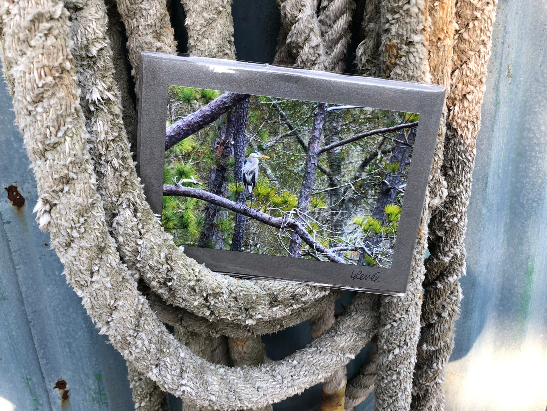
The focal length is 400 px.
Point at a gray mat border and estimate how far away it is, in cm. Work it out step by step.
Pixel: (299, 91)
Edges: (140, 88), (420, 209)
Size in the image = √((420 - 140)² + (209 - 88)²) = 305 px
Real size ≈ 17.5 cm
Distance = focal length × real size / size in the image = 400 × 17.5 / 305 = 23.0 cm
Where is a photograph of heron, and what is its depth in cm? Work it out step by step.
Pixel: (286, 175)
Edges: (165, 162), (404, 190)
Size in the image = √((404 - 165)² + (190 - 162)²) = 241 px
Real size ≈ 14.4 cm
Distance = focal length × real size / size in the image = 400 × 14.4 / 241 = 23.9 cm
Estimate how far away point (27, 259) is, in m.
0.30
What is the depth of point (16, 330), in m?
0.30
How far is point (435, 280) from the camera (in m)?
0.28
